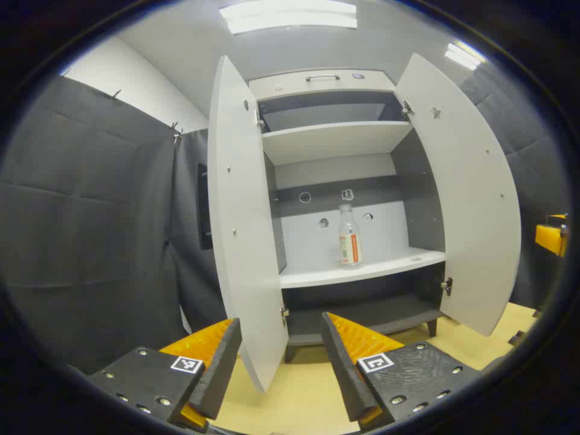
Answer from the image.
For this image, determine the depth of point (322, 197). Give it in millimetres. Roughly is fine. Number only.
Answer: 764
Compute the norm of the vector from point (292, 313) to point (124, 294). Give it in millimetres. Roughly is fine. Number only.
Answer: 745
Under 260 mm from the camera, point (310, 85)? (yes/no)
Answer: no
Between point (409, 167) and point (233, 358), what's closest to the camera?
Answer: point (233, 358)
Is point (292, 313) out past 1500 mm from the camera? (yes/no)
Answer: no
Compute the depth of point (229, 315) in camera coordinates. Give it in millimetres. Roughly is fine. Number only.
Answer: 219
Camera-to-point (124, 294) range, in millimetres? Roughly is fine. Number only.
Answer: 554
